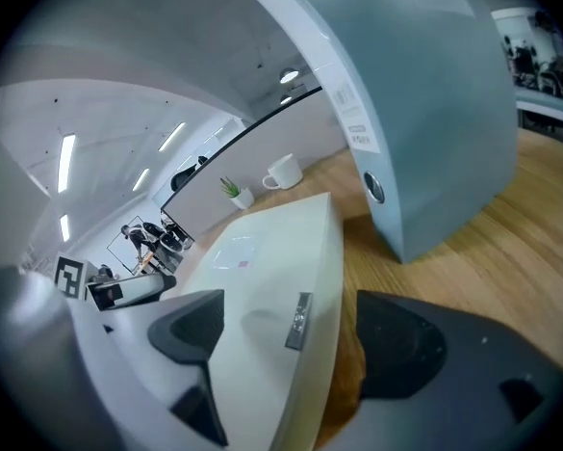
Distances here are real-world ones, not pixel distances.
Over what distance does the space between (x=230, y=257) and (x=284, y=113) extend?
508mm

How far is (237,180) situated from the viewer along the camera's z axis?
1.860 feet

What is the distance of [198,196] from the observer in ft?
1.963

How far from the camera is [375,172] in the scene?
0.294 feet

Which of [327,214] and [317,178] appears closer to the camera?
[327,214]

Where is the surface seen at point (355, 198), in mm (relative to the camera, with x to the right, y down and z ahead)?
(132, -49, 238)

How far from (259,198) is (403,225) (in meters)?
0.527

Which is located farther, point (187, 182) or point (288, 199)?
point (187, 182)

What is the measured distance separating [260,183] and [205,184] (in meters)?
0.239

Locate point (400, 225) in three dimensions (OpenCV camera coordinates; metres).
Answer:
(0.091, 0.001, 0.091)

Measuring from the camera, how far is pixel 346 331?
0.105m

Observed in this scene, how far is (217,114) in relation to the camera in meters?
3.563

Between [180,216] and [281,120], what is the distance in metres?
0.638

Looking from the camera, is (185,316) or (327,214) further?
(327,214)

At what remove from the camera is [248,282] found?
0.137 m

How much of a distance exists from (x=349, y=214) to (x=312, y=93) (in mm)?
480

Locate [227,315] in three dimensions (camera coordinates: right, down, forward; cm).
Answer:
(-4.9, 8.2, 11.7)

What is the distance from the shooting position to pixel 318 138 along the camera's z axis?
483 millimetres

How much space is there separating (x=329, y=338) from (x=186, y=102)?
181.22 inches

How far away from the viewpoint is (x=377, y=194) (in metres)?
0.104

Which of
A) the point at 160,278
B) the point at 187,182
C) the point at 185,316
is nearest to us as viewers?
the point at 185,316

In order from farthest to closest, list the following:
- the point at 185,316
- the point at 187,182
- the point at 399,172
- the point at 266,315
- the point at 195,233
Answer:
the point at 195,233
the point at 187,182
the point at 266,315
the point at 399,172
the point at 185,316

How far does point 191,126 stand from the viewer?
3.637 meters
